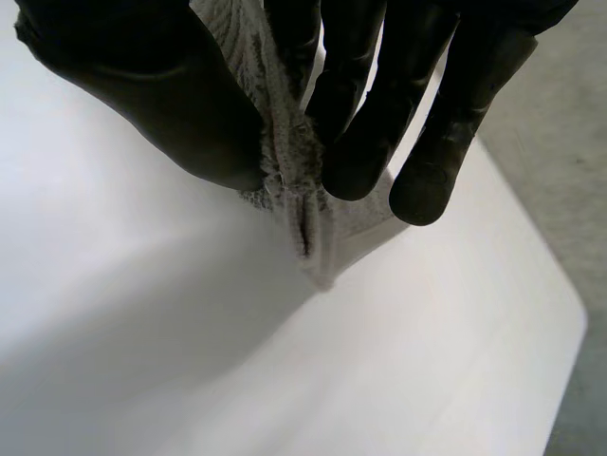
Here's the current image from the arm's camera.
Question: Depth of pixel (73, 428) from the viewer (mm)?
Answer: about 207 millimeters

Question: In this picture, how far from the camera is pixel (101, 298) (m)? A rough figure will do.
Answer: about 0.23 meters

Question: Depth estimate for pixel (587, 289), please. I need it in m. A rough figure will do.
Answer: about 0.63 meters

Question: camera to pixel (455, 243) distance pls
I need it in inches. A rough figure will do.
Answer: about 19 inches

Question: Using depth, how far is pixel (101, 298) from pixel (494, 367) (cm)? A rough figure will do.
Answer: about 42 centimeters

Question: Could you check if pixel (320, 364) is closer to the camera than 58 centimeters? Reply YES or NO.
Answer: YES

